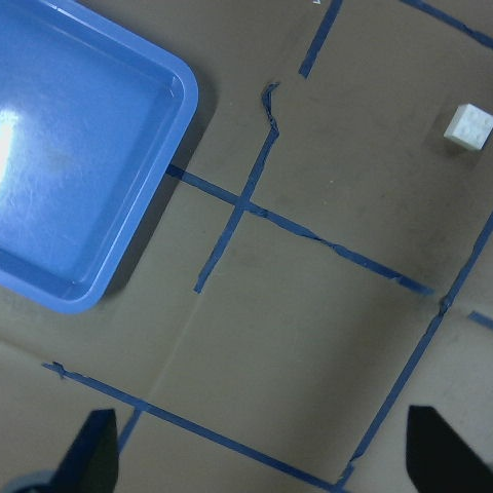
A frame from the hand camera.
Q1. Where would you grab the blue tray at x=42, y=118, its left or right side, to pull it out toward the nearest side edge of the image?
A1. Left.

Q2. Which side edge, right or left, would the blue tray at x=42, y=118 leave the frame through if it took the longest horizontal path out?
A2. Right.

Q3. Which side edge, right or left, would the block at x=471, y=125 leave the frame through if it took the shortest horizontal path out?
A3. Right.

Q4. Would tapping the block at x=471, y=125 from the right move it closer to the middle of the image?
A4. Yes.

